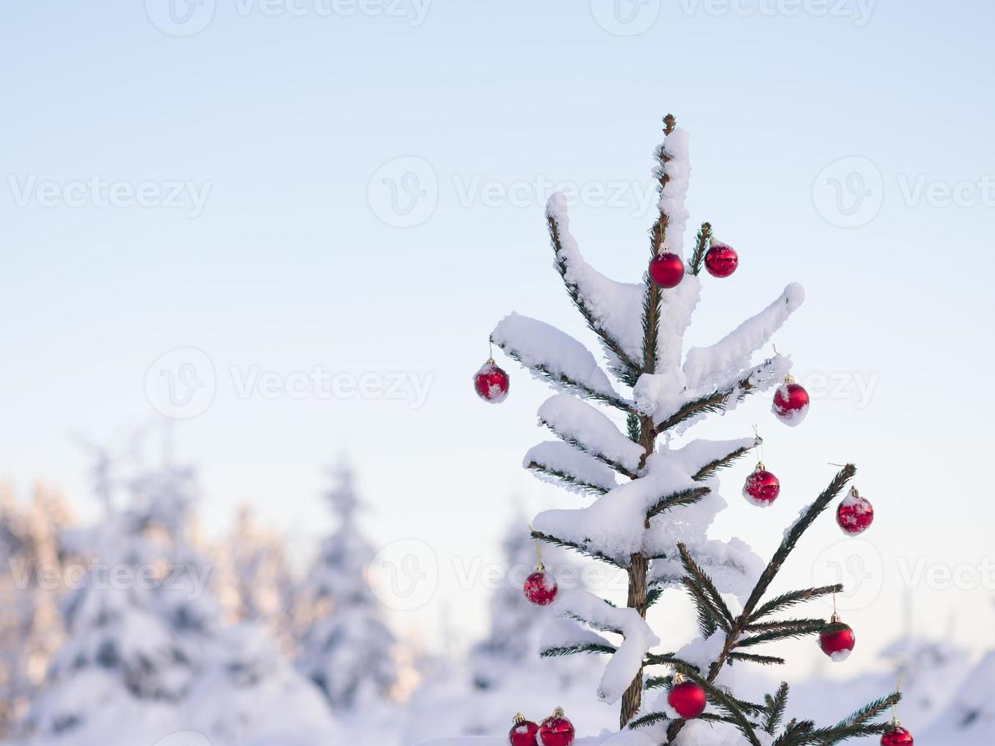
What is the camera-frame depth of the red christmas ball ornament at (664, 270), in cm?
311.3
